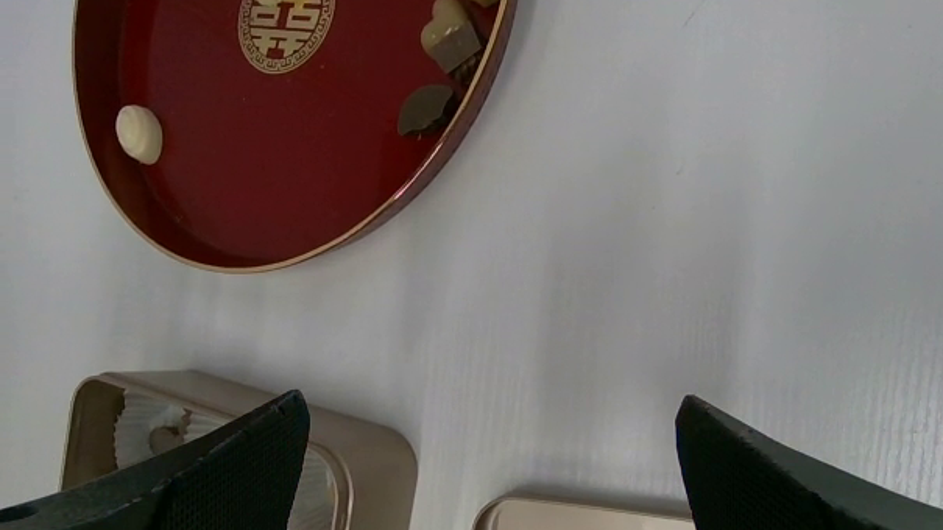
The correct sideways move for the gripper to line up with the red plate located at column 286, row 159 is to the left.
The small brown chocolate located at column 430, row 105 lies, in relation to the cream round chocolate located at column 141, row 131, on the right side of it in the image.
